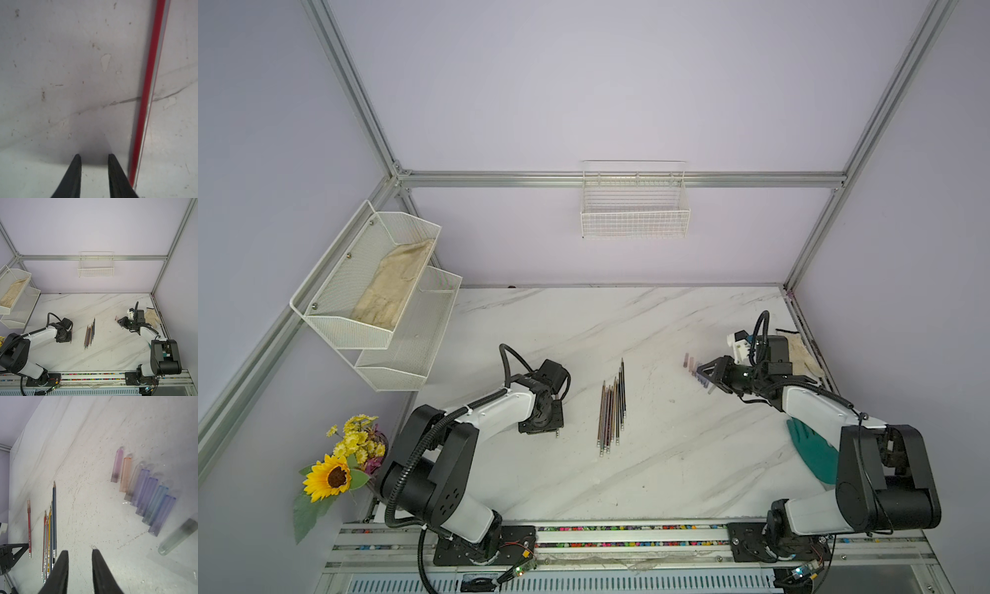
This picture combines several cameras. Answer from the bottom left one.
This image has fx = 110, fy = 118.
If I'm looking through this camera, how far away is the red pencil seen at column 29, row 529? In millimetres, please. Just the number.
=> 379
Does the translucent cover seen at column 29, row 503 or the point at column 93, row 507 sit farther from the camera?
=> translucent cover seen at column 29, row 503
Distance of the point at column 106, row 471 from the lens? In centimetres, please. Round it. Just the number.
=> 20
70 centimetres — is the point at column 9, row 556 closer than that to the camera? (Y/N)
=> Y
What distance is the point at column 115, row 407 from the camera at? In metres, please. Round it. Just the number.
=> 0.19
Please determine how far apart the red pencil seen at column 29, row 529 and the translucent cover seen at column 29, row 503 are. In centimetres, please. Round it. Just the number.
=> 9
